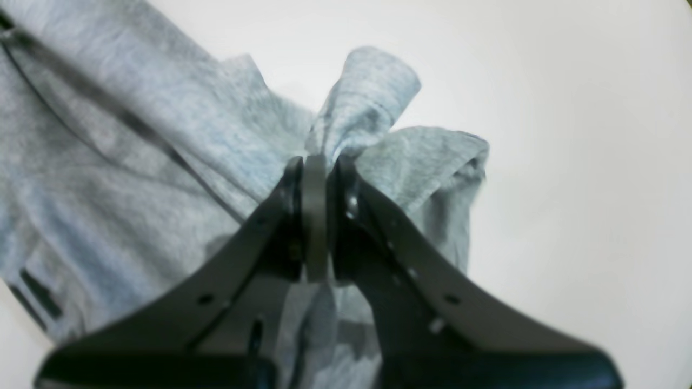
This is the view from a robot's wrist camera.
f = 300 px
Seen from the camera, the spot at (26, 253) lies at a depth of 15.7 cm.
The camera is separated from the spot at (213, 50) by 19.6 cm.
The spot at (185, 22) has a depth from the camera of 19.5 cm.
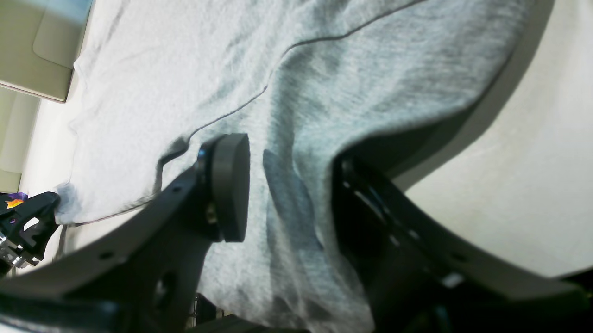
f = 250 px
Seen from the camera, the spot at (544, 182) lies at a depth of 7.5 cm.
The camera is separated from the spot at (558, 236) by 7.1 cm.
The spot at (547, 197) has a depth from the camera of 7.4 cm.
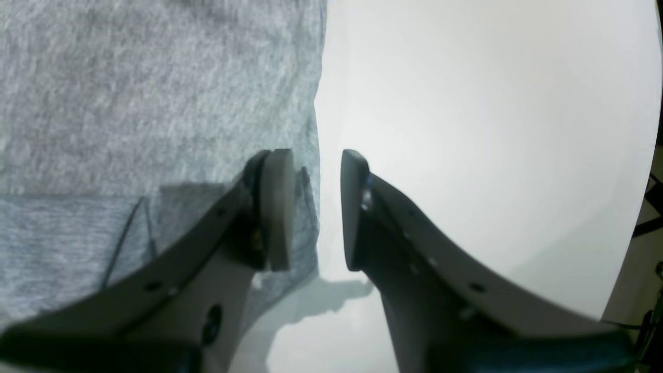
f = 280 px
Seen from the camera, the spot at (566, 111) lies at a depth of 23.8 cm.
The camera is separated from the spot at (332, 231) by 18.5 cm.
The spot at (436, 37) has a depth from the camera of 18.7 cm.
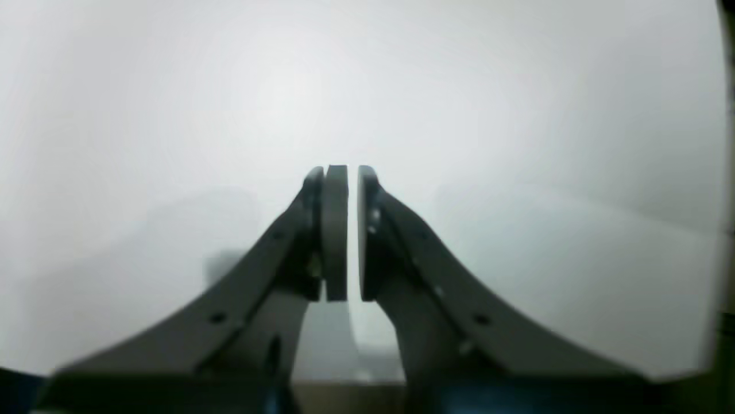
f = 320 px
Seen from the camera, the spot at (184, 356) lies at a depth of 4.7 cm.
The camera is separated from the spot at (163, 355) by 4.7 cm.
